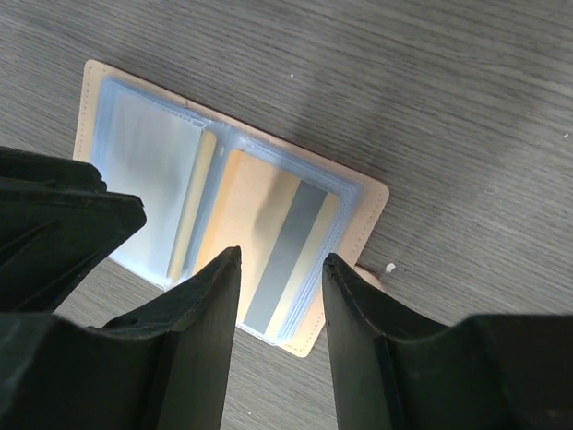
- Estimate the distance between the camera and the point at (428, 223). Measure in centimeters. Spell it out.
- fifteen centimetres
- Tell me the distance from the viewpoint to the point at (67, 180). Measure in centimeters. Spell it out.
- fifteen centimetres
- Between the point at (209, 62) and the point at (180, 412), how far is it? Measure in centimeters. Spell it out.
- fourteen centimetres
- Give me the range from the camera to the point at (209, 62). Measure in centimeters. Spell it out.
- sixteen centimetres
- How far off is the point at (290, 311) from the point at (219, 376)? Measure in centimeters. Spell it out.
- nine centimetres
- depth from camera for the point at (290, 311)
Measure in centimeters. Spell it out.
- nineteen centimetres
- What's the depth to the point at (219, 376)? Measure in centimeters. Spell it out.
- ten centimetres
